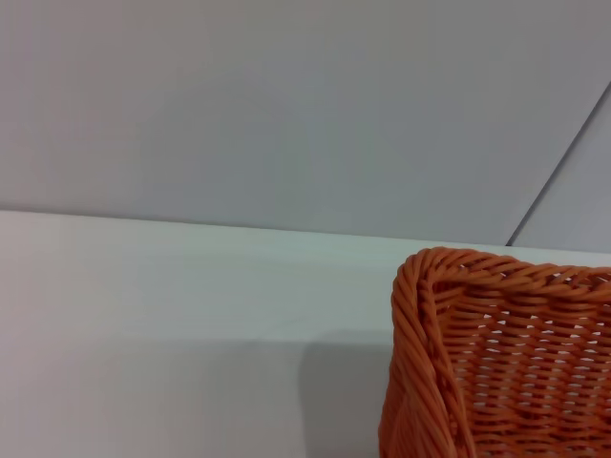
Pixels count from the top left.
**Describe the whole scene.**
Part of an orange-brown woven basket fills the lower right corner, cut off by the edges of the photo. It is on a smooth white surface with a soft shadow to its left. Behind it is a plain pale grey backdrop with a thin dark diagonal line at the right.

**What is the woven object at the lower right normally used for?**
It is a basket, normally used for holding or carrying things.

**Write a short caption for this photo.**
An orange woven basket stands on a plain white surface.

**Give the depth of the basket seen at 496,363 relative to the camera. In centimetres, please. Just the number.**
31.7

